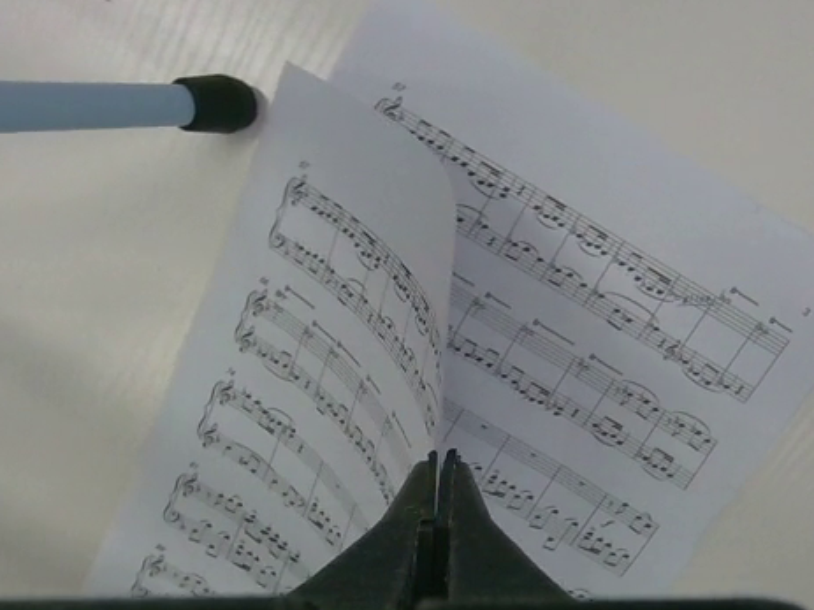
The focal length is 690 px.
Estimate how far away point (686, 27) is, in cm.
23.8
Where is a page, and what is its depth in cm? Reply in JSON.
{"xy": [649, 322], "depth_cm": 26.1}
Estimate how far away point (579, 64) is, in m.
0.243
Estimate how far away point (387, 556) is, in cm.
9.2
